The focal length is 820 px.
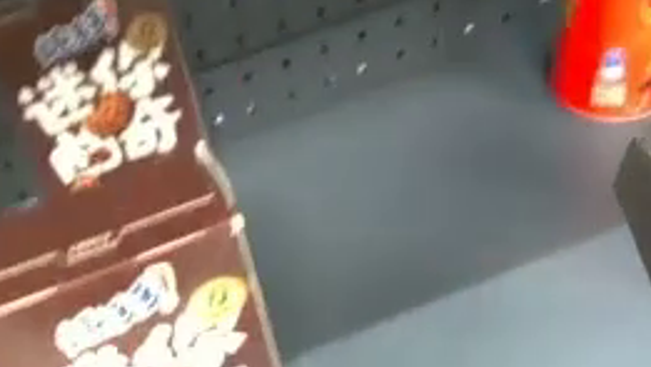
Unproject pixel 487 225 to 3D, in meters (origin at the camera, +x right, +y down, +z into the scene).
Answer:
(0.084, 0.023, 0.438)

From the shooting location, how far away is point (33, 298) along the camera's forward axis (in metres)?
0.226

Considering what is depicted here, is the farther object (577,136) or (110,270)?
(577,136)

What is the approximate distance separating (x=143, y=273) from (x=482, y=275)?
0.221m

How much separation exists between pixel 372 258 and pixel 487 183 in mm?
80

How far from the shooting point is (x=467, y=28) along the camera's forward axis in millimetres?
533

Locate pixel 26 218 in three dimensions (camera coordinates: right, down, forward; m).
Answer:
(-0.094, 0.011, 0.248)

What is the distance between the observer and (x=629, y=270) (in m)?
0.410

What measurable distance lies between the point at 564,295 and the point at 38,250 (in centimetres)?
26.1

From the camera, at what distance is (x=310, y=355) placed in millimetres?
391

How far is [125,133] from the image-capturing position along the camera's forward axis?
1.379ft

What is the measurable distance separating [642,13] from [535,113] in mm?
85

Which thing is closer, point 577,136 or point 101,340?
point 101,340

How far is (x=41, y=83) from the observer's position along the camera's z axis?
38.1cm

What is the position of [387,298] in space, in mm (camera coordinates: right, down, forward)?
(30, 57, 410)

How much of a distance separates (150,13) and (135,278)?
7.28 inches

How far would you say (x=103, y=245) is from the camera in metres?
0.238

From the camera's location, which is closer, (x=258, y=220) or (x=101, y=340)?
(x=101, y=340)

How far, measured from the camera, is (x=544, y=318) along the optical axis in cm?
39.4

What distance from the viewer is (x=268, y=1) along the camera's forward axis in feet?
1.523
